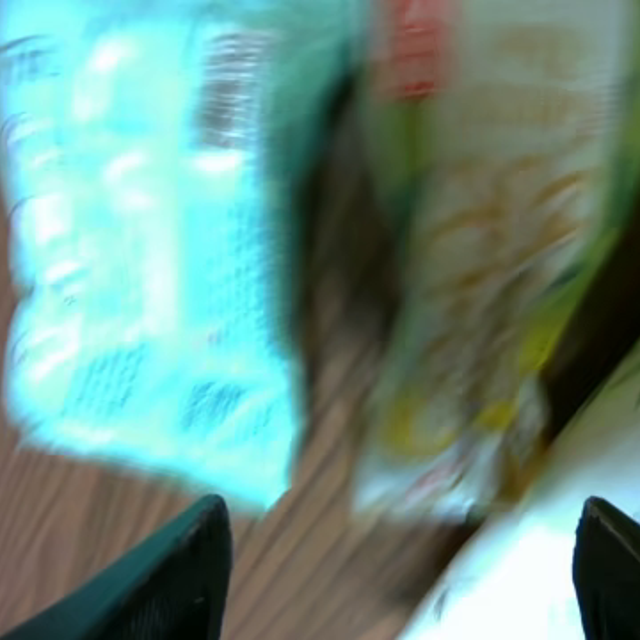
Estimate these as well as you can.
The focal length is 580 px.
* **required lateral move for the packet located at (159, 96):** left
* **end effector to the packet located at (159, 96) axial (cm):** 6.1
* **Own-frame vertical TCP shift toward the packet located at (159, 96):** up
